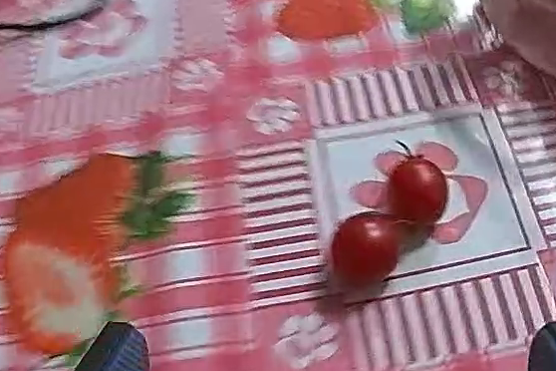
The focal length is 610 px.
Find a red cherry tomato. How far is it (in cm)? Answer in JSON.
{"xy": [415, 190], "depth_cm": 19.8}
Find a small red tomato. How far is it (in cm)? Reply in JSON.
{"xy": [365, 245], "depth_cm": 18.6}
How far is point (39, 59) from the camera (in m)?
0.273
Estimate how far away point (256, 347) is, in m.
0.188
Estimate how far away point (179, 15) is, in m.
0.278
